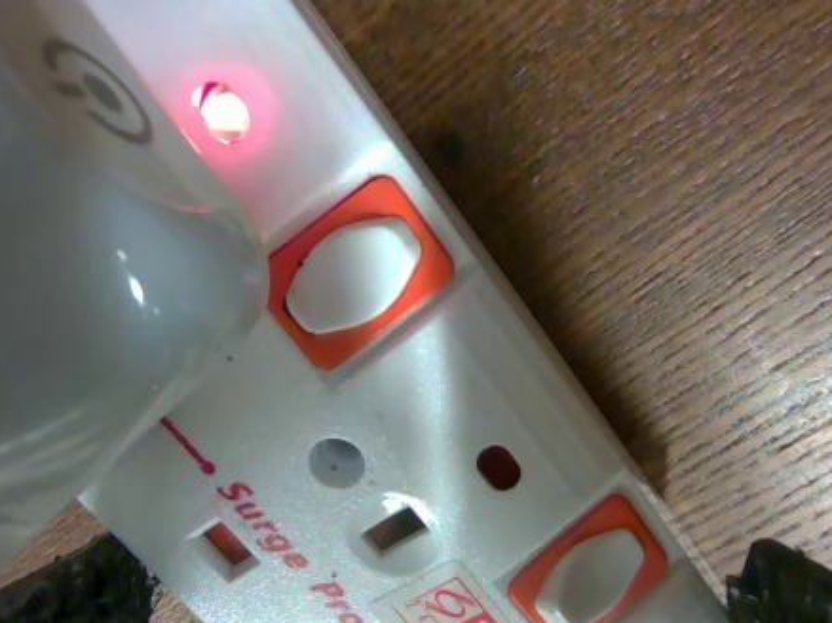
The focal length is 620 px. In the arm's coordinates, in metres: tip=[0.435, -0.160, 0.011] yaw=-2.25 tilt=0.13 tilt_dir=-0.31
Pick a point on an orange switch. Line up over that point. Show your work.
Orange switch: pixel (597, 570)
Where the gripper would land: (445, 566)
Error right in the picture ≈ 0.022 m
Error up in the picture ≈ 0.005 m
Picture right, in the arm's axes = (cos(yaw), sin(yaw)) = (cos(-2.25), sin(-2.25)) = (-0.628, -0.778)
Picture up, in the arm's axes = (-sin(yaw), cos(yaw)) = (0.778, -0.628)
Move = error right × picture right + error up × picture up = 0.022 × (-0.628, -0.778) + 0.005 × (0.778, -0.628) = (-0.010, -0.020) m
Target = tip + move = (0.435, -0.160) + (-0.010, -0.020) = (0.425, -0.180) m
Distance to move = √((-0.010)² + (-0.020)²) = 0.022 m
Lined up before the move (within 0.02 m)? 0.022 ≥ 0.02, so no
